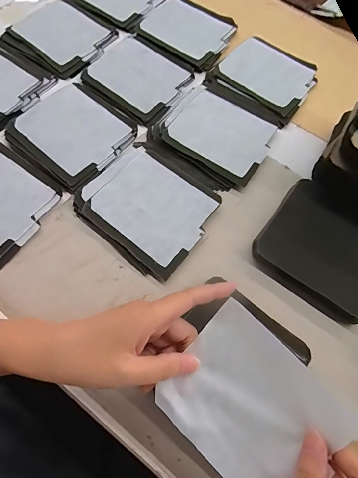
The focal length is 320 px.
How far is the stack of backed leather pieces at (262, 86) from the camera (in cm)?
49.7
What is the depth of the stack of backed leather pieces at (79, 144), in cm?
43.7
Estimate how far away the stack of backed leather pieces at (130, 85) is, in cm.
48.6
